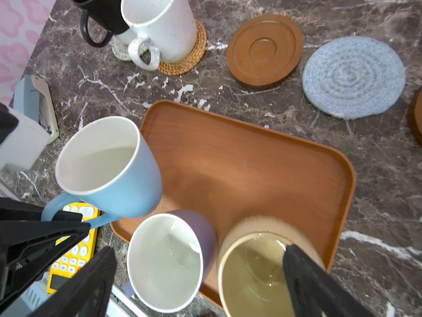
The arm's lateral step to align the jaws with the orange-brown tray @ (236, 160) is 5.5 centimetres to the right.
The side of the gripper that the tan rattan coaster @ (193, 54) is on is the left.
Relative to the gripper's fingertips, the cream woven coaster @ (120, 50) is positioned 16.2 centimetres to the left, 8.1 centimetres up and 36.6 centimetres forward.
Looking through the wrist camera, the vertical separation between the gripper's forward line and the tan rattan coaster @ (193, 54) is 7.6 centimetres up.
